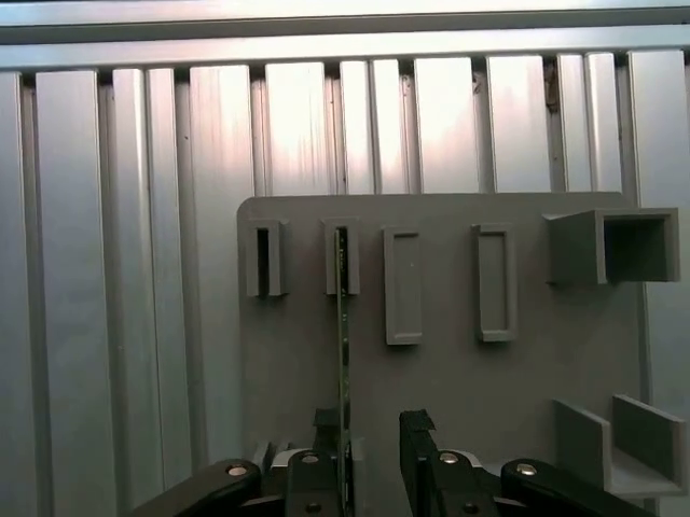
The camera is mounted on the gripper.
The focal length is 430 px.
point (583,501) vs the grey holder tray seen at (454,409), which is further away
Comparing the grey holder tray seen at (454,409) and point (583,501), the more distant object is the grey holder tray seen at (454,409).
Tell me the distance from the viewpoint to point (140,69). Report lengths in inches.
The z-distance from the camera to point (140,69) is 8.8in.
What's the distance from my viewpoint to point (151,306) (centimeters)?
Looking through the camera, point (151,306) is about 22.1cm away.
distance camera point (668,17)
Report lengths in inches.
The camera is separated from point (668,17) by 9.3in.
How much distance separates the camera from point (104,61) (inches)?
The distance from the camera to point (104,61) is 8.7in.
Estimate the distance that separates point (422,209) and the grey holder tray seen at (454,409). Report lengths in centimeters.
Point (422,209) and the grey holder tray seen at (454,409) sit about 10.4cm from each other.
